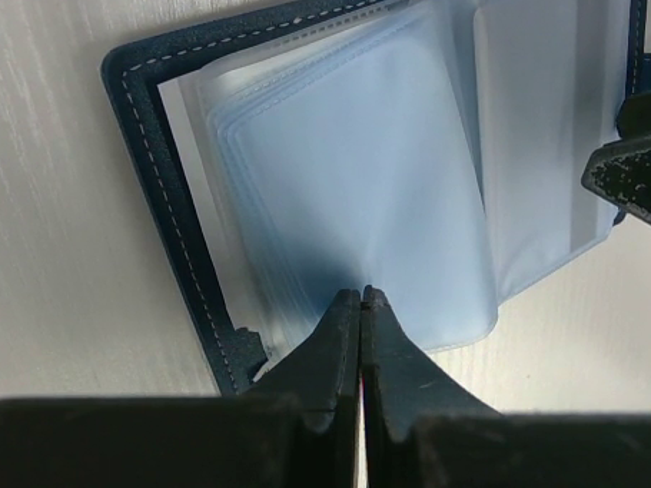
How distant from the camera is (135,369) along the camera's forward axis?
0.131 metres

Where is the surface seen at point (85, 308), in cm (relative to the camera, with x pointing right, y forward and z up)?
(-5.0, 11.9, -1.3)

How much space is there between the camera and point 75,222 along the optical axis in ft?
0.365

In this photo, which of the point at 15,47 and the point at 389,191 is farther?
the point at 389,191

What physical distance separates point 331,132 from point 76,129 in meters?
0.053

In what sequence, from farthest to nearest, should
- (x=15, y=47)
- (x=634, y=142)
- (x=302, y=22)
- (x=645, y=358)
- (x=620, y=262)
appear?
(x=645, y=358), (x=620, y=262), (x=634, y=142), (x=302, y=22), (x=15, y=47)

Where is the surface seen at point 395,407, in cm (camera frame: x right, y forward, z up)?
(0.9, 7.4, -2.2)

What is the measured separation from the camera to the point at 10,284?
110 millimetres

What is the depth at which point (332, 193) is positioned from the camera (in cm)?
13.5

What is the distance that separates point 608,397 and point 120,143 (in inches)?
9.98

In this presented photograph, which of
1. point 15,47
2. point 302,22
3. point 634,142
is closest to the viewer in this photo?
point 15,47

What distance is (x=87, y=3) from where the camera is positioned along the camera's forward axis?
9.8 centimetres

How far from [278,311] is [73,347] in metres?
0.046

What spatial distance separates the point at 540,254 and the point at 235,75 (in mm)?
122

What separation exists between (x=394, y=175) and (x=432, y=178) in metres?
0.012

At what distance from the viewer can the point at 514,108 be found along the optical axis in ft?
0.509

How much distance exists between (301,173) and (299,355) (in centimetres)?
4.7

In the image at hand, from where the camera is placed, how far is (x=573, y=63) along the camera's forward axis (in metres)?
0.157

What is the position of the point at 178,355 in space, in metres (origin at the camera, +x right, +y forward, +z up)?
(-0.035, 0.135, -0.026)

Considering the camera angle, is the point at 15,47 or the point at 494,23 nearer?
the point at 15,47

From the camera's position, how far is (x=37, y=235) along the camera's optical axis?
109 mm

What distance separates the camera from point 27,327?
115 millimetres

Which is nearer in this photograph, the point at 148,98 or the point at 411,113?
the point at 148,98
